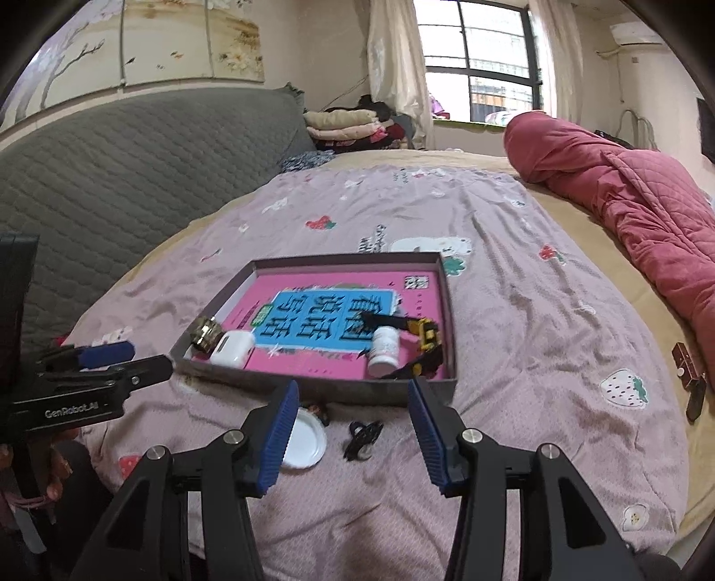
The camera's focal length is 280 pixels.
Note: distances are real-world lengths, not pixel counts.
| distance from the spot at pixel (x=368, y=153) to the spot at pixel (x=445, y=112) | 200 centimetres |
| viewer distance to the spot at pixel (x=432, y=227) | 52 centimetres |
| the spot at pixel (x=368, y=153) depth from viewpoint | 151 centimetres |
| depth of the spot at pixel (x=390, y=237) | 51 centimetres |
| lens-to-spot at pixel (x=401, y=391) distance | 21 centimetres |
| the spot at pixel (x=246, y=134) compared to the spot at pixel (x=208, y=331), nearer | The spot at pixel (x=208, y=331) |
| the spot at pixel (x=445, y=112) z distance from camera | 252 centimetres |
